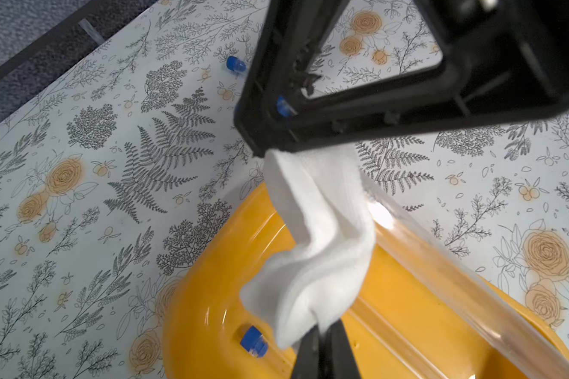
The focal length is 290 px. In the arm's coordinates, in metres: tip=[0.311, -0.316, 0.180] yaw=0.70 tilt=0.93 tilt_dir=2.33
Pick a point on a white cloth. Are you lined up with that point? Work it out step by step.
White cloth: pixel (319, 240)
Where the gripper would land if it went straight down: (336, 325)
Gap right in the image ≈ 0.001 m
Gap up in the image ≈ 0.025 m
Image right, in the arm's axes = (cos(yaw), sin(yaw)) = (cos(0.70), sin(0.70)) = (0.765, 0.644)
Image up, in the arm's axes = (-sin(yaw), cos(yaw)) = (-0.644, 0.765)
Move = gap right · image right + gap up · image up = 0.001 · (0.765, 0.644) + 0.025 · (-0.644, 0.765) = (-0.015, 0.020) m
Goal = tip + move = (0.311, -0.316) + (-0.015, 0.020) = (0.296, -0.296) m
Distance to move = √((-0.015)² + 0.020²) = 0.025 m
Lined up (within 0.02 m)? 0.025 ≥ 0.02, so no
